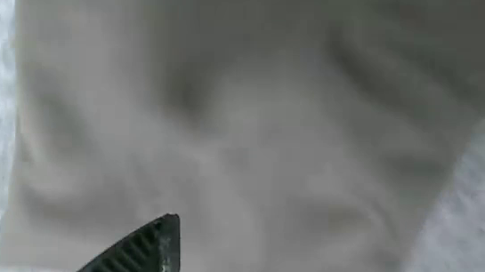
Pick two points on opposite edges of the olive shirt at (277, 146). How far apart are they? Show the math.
Physical size ≈ 18.3 cm
Edges: (17, 129), (456, 158)
Size in pixels = √((456 - 17)² + (158 - 129)²) = 440 px
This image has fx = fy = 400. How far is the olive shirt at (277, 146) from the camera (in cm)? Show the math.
Distance from the camera = focal length · physical size / size in pixels = 400 · 18.3 / 440 = 16.6 cm
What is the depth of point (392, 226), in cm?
17.2
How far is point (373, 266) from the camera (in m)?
0.179
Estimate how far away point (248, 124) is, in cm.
16.4
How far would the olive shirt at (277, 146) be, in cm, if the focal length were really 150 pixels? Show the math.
Distance from the camera = focal length · physical size / size in pixels = 150 · 18.3 / 440 = 6.2 cm
